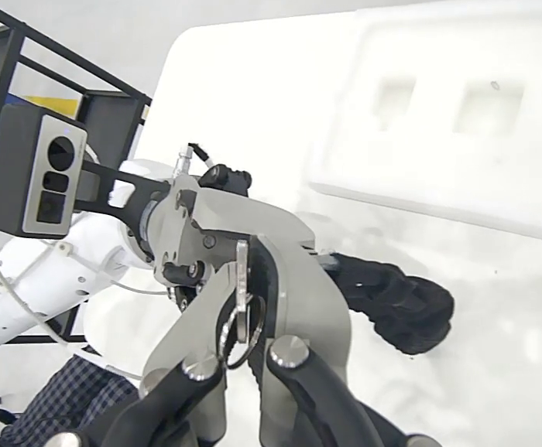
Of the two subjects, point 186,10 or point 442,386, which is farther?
point 186,10

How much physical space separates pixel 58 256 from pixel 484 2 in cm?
45.9

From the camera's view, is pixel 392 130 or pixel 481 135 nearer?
pixel 481 135

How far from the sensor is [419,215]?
0.387 m

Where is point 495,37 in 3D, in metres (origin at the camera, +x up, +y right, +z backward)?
(0.172, 0.207, -0.351)

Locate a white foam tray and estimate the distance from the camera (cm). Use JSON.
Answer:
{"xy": [471, 209], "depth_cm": 32.9}

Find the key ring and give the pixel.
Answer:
(246, 324)

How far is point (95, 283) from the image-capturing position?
33.4cm

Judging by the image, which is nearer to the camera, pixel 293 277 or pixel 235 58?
pixel 293 277

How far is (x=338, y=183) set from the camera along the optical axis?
1.325ft

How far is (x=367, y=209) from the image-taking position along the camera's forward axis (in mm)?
420

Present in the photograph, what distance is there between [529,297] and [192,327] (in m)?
0.333

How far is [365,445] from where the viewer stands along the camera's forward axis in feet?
0.206

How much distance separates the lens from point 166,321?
1.797 feet

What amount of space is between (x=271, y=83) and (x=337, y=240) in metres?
0.246

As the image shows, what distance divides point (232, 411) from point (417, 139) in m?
0.383

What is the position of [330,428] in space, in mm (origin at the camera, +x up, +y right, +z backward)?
(-38, 11, -66)

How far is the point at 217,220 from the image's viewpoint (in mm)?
161

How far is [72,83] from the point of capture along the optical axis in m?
1.230
